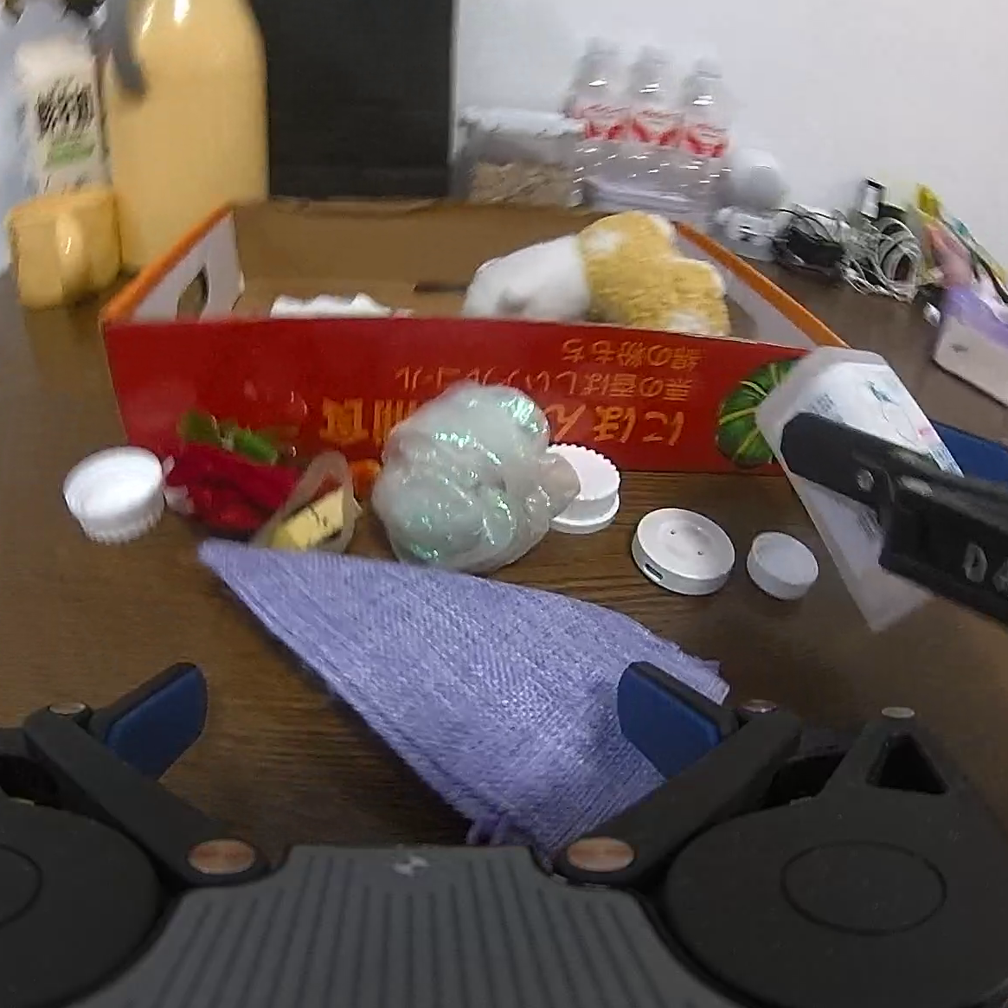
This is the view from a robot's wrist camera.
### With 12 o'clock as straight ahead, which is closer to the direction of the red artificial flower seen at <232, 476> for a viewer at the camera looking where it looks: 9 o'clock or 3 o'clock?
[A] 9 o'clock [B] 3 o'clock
[A] 9 o'clock

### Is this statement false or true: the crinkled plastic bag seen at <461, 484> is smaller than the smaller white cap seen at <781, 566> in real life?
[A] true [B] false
[B] false

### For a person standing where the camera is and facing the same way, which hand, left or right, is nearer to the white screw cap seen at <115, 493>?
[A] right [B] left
[B] left

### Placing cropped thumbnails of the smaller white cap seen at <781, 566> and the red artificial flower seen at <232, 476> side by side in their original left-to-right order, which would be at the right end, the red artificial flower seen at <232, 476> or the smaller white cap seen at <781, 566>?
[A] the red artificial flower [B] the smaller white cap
[B] the smaller white cap

